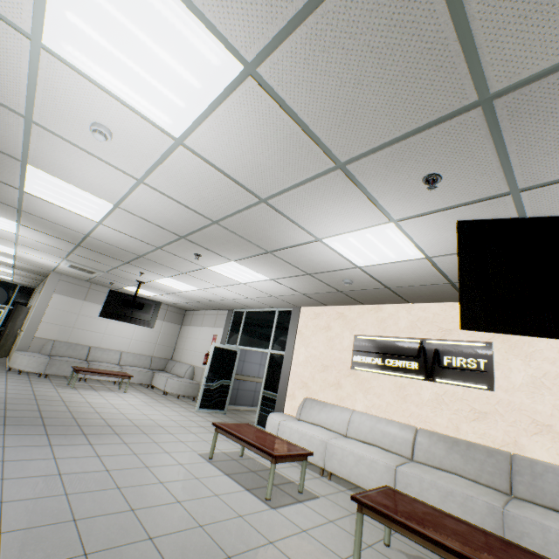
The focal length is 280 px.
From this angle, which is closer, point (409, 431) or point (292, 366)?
point (409, 431)

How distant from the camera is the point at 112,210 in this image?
408 cm

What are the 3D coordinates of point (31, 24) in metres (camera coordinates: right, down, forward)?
(-1.52, -1.56, 1.71)

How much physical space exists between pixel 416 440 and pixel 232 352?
5.80 meters

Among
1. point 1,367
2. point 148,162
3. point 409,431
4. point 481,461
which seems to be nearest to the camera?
point 148,162

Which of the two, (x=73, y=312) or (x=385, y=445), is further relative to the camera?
(x=73, y=312)

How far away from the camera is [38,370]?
8.48 meters

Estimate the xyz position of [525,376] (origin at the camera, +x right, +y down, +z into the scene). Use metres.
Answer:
(3.57, 1.40, 4.05)

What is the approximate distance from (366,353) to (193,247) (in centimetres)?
404

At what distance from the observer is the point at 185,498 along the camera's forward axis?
3.22 m

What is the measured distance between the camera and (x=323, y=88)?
1.75 m

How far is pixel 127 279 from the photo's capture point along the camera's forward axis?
27.8ft

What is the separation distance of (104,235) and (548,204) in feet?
20.1

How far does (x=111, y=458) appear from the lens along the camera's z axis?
12.8ft

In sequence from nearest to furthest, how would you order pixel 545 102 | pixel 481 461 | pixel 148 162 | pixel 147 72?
pixel 545 102
pixel 147 72
pixel 148 162
pixel 481 461

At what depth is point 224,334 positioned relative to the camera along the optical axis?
9.88m

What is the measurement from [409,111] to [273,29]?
37.2 inches

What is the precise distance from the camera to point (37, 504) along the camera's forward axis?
2604mm

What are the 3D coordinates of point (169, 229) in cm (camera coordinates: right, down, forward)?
(-168, -77, 429)

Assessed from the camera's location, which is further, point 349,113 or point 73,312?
point 73,312

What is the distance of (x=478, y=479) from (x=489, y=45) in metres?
4.87

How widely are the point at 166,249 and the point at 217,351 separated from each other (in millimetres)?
4445

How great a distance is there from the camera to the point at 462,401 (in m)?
4.47
